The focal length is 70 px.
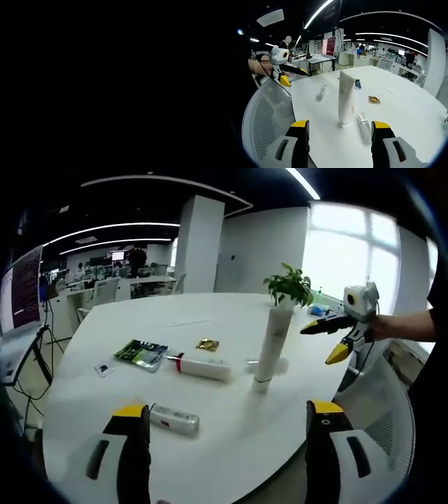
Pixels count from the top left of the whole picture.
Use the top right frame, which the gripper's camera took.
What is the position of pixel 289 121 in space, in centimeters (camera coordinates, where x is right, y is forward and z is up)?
(-21.8, 23.6, -14.5)

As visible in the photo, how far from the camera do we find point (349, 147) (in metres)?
0.170

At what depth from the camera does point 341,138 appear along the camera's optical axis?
197 millimetres

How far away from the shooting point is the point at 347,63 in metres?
3.994

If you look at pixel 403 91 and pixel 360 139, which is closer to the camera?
pixel 360 139

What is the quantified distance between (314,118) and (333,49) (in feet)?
2.237

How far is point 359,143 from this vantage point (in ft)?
0.588

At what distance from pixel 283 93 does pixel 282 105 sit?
0.082 meters

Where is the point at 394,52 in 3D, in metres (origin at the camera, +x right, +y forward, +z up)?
(3.988, 3.930, 2.587)

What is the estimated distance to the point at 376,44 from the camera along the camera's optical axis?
471.0cm

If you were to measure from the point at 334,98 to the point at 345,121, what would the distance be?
0.181 metres

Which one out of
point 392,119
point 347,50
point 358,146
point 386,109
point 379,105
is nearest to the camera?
point 358,146

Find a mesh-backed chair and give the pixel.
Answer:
(260, 115)

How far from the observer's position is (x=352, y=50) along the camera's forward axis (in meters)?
3.309

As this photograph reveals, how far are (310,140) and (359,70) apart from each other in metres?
0.829

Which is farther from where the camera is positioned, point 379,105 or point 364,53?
point 364,53

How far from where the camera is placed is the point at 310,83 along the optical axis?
524 millimetres

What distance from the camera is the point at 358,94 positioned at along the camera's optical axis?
0.420m
